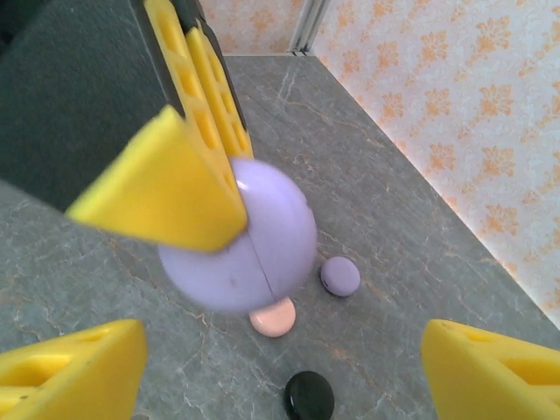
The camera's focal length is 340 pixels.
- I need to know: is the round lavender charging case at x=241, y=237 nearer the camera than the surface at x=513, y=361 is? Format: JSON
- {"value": false}
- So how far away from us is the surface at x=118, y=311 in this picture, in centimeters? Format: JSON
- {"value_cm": 32.5}
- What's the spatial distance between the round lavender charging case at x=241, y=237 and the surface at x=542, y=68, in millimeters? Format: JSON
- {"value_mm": 561}
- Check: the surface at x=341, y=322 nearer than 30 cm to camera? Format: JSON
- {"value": false}
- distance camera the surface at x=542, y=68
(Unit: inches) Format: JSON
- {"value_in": 18.4}
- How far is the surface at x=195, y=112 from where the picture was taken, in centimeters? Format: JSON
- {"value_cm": 8.2}
